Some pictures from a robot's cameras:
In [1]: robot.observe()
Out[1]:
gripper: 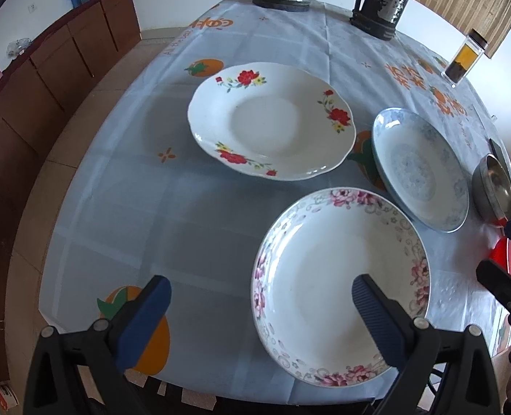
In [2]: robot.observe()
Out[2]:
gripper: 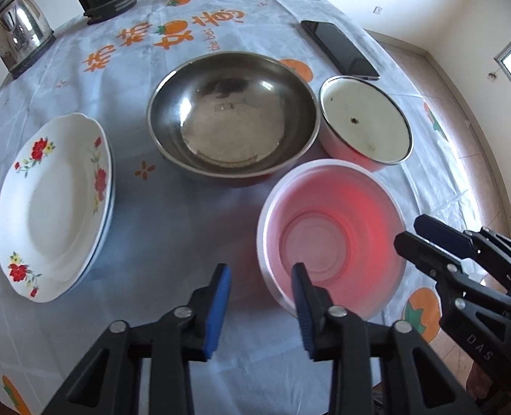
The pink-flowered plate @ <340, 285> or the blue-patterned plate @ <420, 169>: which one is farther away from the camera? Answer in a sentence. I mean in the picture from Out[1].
The blue-patterned plate is further away.
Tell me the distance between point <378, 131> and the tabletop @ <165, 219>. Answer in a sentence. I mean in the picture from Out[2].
The distance is about 0.240 m.
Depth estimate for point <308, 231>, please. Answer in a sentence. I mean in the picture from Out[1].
The depth is 0.189 m.
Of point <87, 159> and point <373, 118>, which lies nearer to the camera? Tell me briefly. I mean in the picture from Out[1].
Looks like point <87, 159>.
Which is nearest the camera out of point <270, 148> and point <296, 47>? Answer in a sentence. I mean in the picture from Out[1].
Pretty sure it's point <270, 148>.
